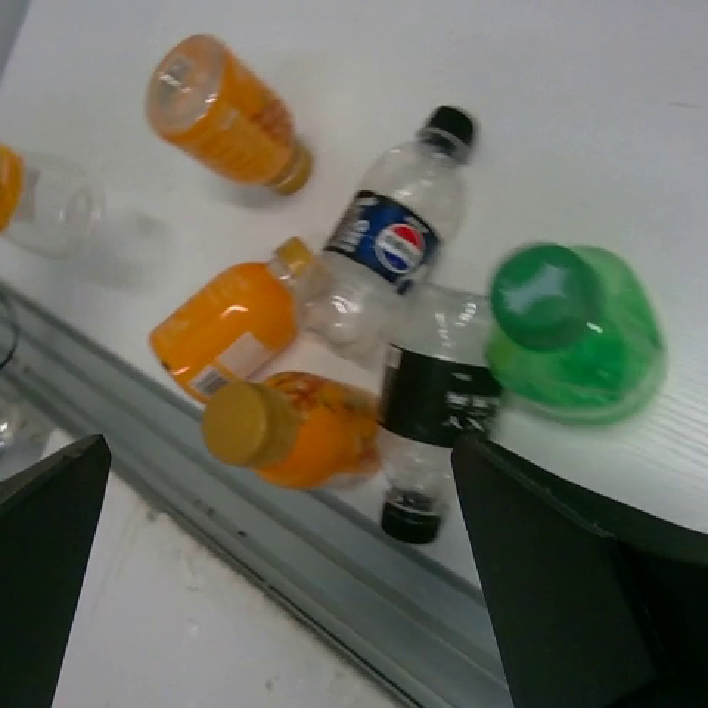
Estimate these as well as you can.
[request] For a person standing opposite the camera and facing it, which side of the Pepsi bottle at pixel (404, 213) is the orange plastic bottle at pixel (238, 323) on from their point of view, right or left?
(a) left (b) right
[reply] (b)
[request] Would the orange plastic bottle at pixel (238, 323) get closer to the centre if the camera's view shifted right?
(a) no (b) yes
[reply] (a)
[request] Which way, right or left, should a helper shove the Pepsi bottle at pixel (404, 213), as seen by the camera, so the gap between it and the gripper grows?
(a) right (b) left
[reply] (a)
